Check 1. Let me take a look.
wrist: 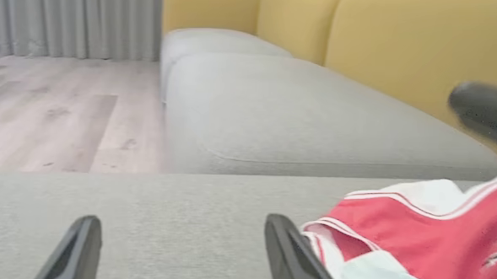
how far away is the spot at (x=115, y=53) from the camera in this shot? Approximately 356 cm.
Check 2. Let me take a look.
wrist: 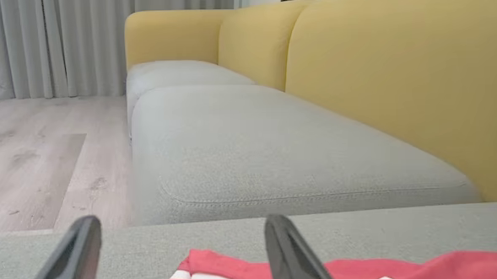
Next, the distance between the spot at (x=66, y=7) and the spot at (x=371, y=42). Approximately 292 cm.
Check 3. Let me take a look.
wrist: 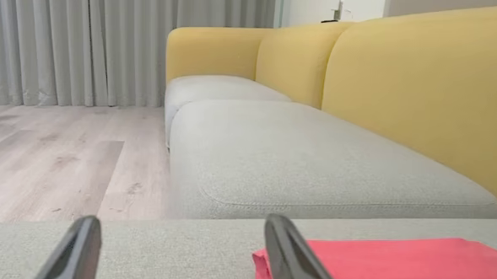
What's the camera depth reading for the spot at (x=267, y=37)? Approximately 271 cm.
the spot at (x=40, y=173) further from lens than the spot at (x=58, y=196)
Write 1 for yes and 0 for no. 1
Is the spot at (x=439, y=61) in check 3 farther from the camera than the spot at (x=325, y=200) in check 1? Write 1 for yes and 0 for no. 1
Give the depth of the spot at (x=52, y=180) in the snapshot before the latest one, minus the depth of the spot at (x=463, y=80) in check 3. 55 cm.
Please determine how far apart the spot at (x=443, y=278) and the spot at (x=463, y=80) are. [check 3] Approximately 78 cm.
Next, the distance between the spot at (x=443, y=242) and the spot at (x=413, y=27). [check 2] Approximately 69 cm.
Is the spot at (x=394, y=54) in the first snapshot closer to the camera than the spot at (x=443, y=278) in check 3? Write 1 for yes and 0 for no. 0
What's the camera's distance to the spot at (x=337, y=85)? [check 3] Approximately 162 cm.
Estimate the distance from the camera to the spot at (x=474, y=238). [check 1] Approximately 29 cm.
